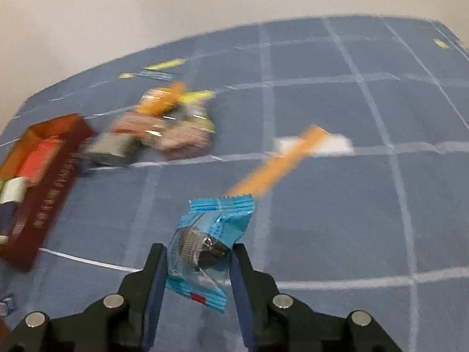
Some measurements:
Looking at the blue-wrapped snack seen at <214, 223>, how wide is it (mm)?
27 mm or so.
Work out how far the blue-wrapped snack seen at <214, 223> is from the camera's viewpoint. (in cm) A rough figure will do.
Around 12 cm.
